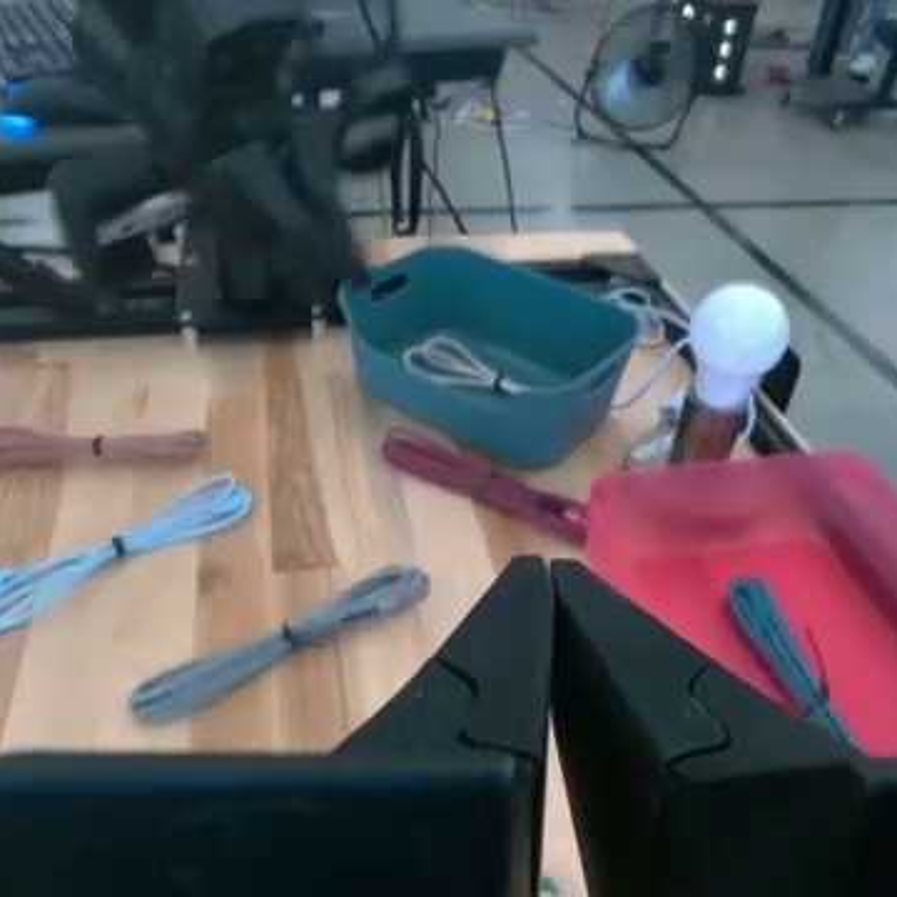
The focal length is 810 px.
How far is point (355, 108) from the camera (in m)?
0.408
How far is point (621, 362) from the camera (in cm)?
56.3
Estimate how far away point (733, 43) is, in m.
4.701
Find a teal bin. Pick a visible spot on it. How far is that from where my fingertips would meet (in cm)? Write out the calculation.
Where the fingertips would meet: pixel (550, 590), depth ≈ 10.9 cm
Teal bin: pixel (556, 337), depth ≈ 64.4 cm
Ahead = object depth - fingertip depth = 64.4 - 10.9 = 53.5 cm
Right of the fingertips ≈ 5.7 cm
Down from the fingertips ≈ -10.9 cm
Total distance = √(ahead² + right² + down²) = √(53.5² + 5.7² + (-10.9)²) = 54.9 cm
